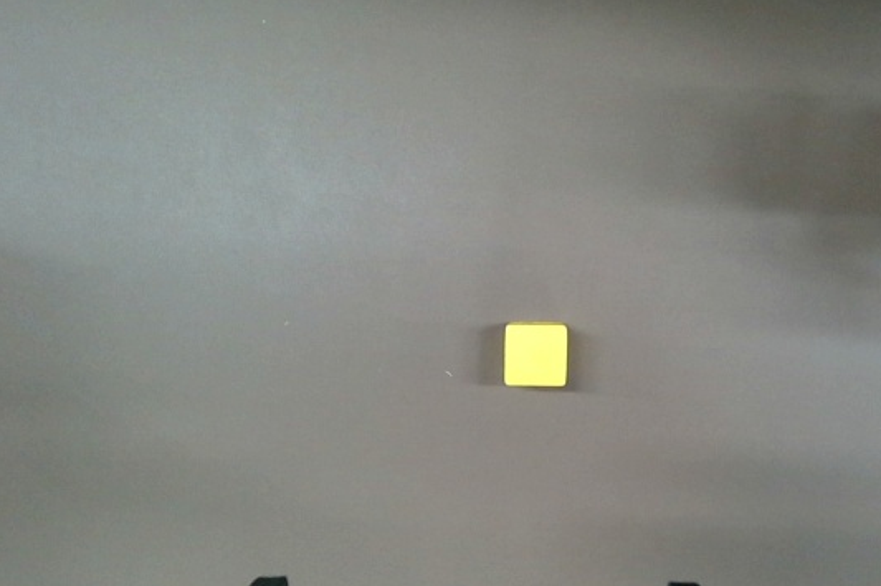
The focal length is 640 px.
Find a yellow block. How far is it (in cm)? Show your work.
Position in the image: (534, 345)
Edges: (536, 322), (536, 385)
Size in pixels = 385 - 322 = 63 px
Actual size ≈ 5.1 cm
Depth = focal length · actual size / size in pixels = 640 · 5.1 / 63 = 51.8 cm
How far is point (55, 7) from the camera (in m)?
0.54
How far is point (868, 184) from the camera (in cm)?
54.6
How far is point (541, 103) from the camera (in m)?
0.54
